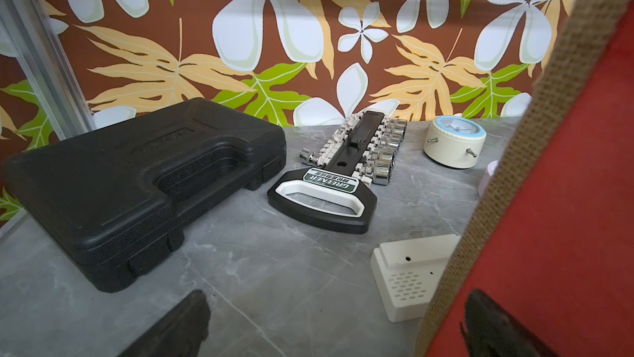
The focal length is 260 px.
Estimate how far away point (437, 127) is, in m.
0.405
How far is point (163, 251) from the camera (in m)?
0.241
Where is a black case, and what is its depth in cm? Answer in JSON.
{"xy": [113, 188], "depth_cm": 23.2}
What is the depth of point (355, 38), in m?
0.480
